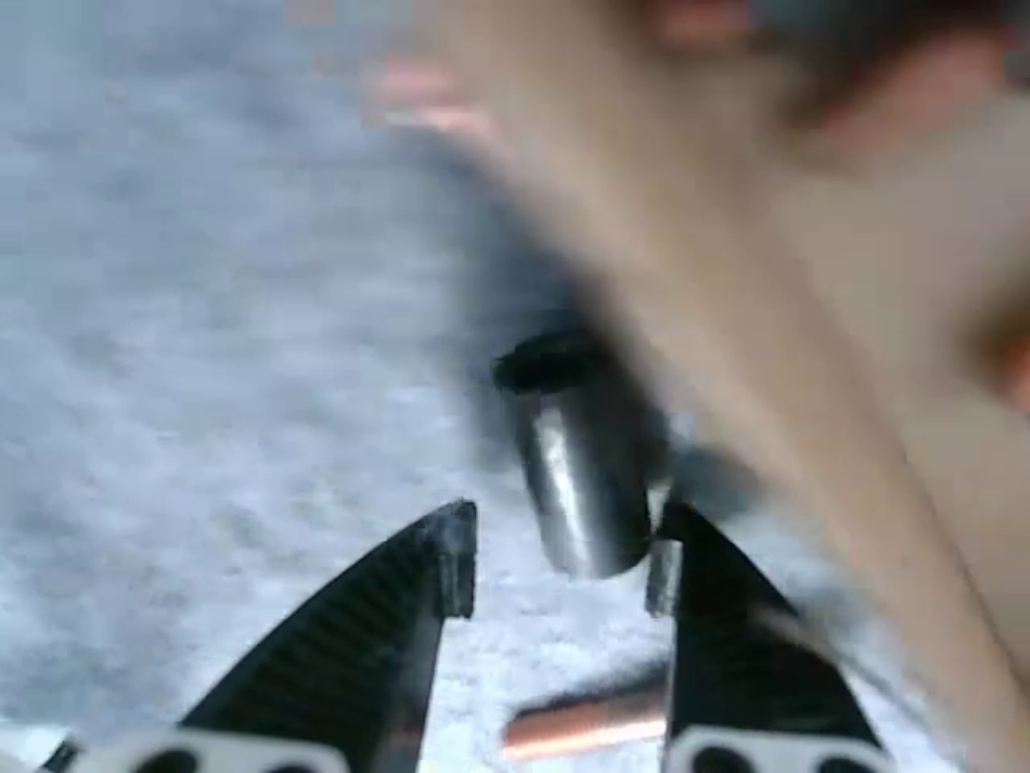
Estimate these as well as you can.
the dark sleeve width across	2 centimeters
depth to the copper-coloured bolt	15 centimeters
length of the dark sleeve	4 centimeters
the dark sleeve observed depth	10 centimeters
